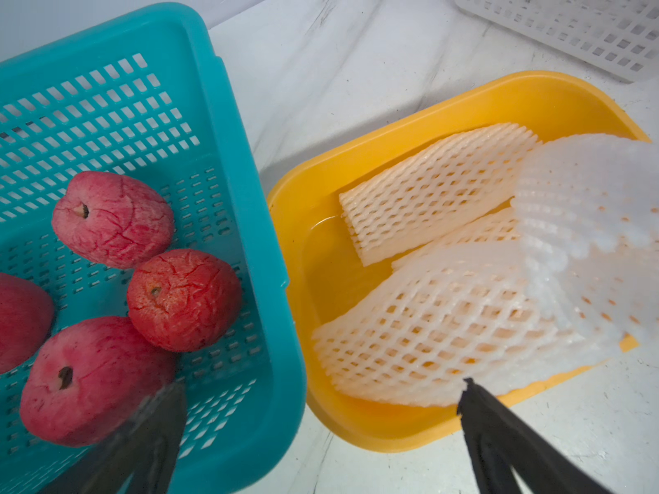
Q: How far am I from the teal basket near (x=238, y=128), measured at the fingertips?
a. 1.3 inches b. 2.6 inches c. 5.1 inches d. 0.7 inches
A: c
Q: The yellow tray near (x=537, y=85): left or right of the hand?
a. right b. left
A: a
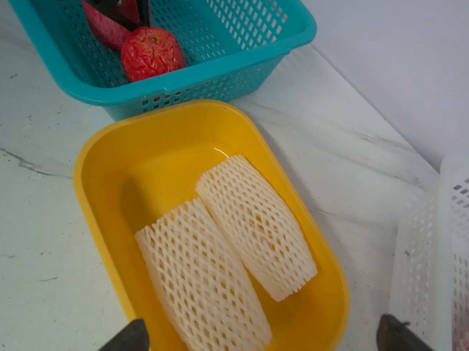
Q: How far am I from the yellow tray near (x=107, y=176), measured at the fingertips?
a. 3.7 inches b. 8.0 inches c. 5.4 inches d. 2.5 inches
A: b
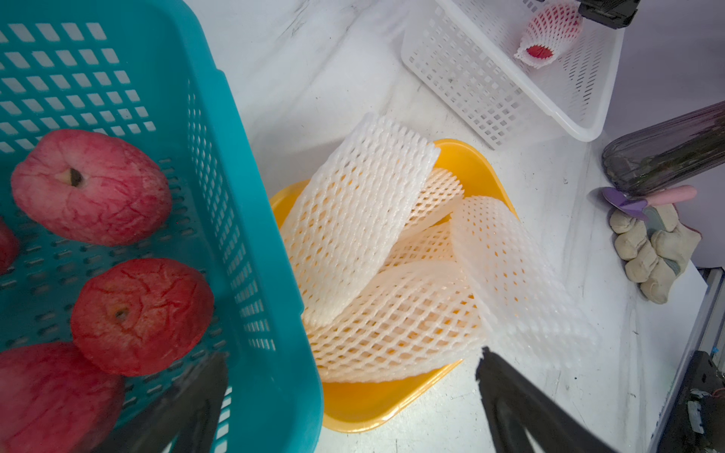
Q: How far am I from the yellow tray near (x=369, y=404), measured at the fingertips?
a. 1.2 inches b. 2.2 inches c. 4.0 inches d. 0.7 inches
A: c
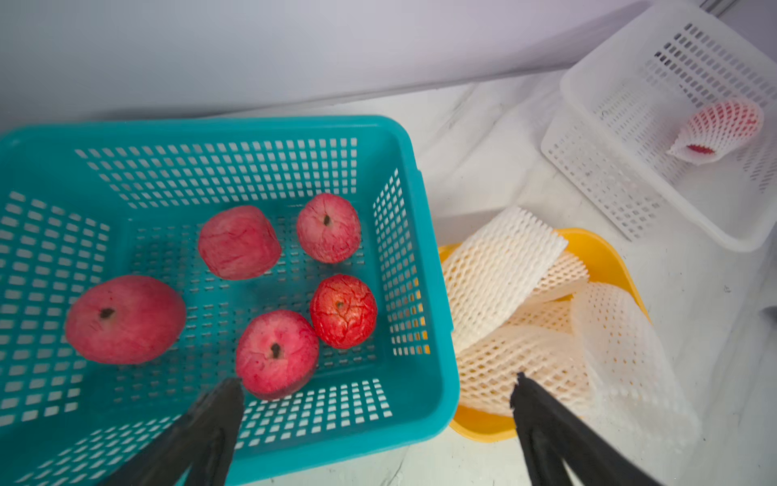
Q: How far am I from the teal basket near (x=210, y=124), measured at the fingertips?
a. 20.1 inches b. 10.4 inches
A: b
